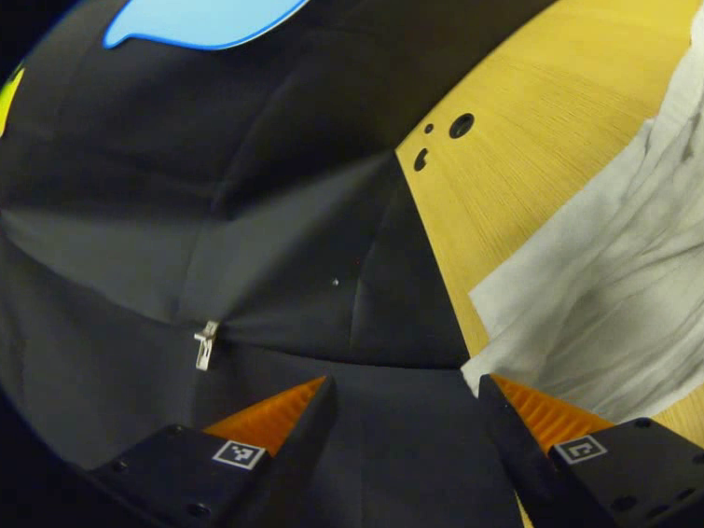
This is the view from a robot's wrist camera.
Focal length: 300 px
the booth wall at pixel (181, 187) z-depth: 0.431m
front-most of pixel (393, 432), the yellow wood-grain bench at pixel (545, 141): the yellow wood-grain bench at pixel (545, 141)
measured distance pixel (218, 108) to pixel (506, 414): 0.482m
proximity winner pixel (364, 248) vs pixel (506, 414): pixel (506, 414)
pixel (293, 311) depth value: 0.555m
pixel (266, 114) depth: 0.385m
